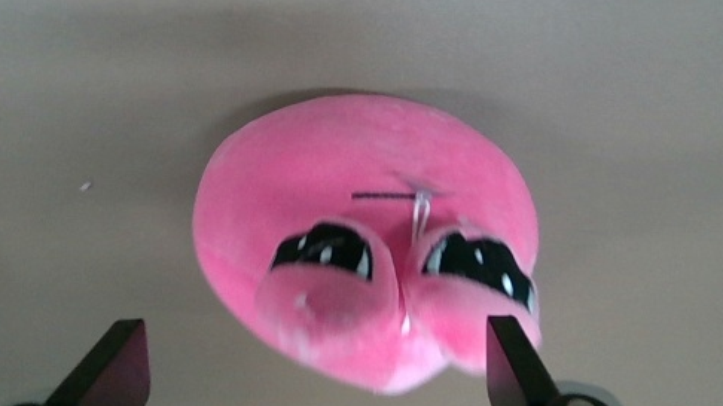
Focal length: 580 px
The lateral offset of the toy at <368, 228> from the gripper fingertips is 17mm to the right.
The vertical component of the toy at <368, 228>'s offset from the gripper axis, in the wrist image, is 5mm up.
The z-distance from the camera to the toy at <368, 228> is 241mm.
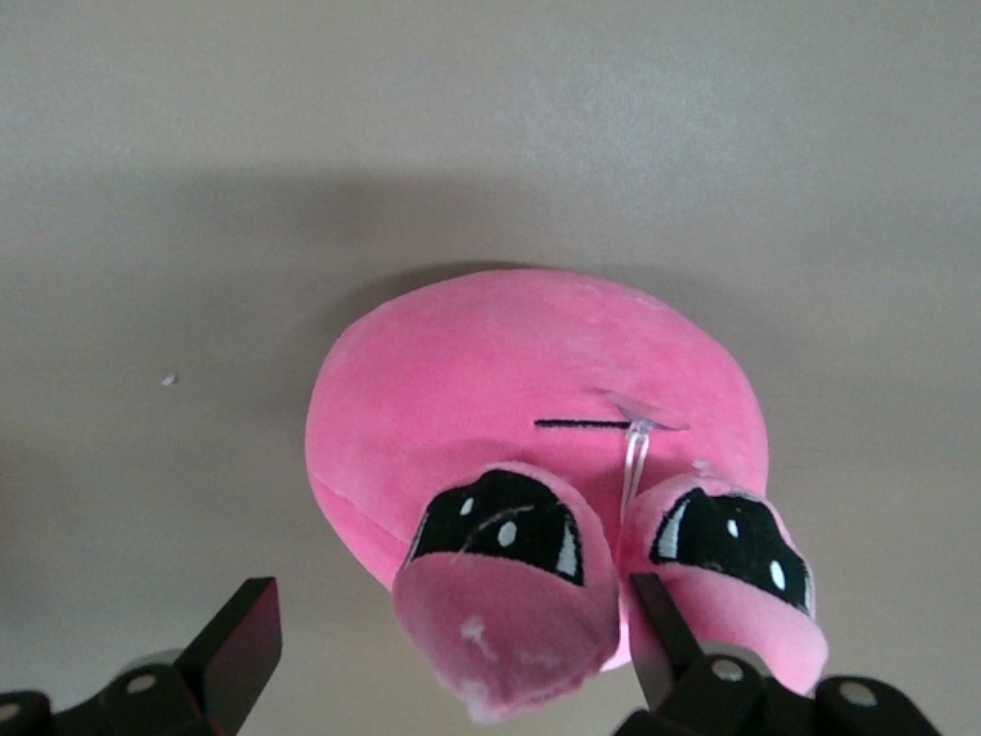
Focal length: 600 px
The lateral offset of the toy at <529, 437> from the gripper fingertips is 21mm to the right.
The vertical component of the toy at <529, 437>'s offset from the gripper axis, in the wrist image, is 39mm up.
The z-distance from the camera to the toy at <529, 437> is 173mm.
